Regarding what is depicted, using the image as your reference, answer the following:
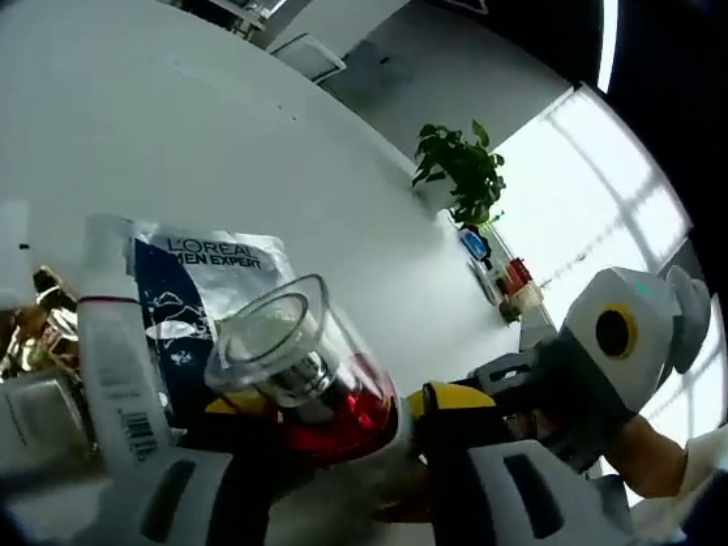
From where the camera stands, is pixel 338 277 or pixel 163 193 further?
pixel 338 277

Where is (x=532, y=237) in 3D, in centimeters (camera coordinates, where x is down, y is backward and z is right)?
(-28.7, -202.0, 144.0)

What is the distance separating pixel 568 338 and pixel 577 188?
2.50 meters

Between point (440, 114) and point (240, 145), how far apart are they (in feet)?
8.72

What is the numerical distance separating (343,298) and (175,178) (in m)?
0.17

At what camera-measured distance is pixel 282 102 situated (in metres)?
0.42

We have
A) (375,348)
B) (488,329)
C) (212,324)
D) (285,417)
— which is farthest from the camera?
(488,329)

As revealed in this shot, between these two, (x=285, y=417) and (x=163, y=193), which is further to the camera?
(x=163, y=193)

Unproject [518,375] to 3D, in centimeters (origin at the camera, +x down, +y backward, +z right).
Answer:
(6.0, -13.4, 9.0)

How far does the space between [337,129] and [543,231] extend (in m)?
2.10

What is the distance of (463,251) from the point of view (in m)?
0.95

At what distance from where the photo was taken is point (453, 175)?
78.9 cm

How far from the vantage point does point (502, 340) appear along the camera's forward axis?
2.161 ft

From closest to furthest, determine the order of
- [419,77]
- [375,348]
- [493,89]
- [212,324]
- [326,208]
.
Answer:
[212,324], [375,348], [326,208], [493,89], [419,77]

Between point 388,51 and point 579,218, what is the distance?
2.76 metres

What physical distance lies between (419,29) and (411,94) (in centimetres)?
107.4

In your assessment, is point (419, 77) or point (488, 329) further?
point (419, 77)

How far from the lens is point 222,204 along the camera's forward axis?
17.8 centimetres

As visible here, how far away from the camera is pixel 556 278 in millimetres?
1916

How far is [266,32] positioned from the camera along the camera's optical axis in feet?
5.81

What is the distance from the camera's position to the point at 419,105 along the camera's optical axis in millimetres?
2405

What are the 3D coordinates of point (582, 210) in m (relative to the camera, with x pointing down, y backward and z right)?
(-0.494, -1.756, 1.866)

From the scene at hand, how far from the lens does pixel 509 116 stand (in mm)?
1992
